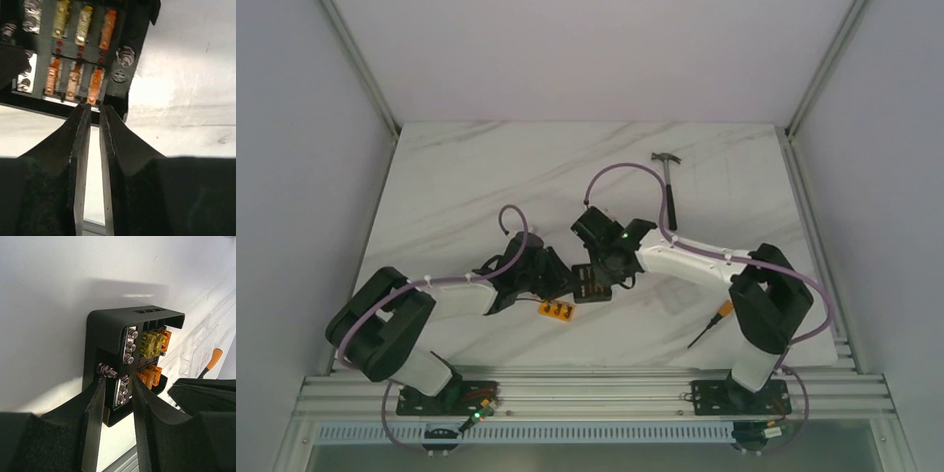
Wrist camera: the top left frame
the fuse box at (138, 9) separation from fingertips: 2 in
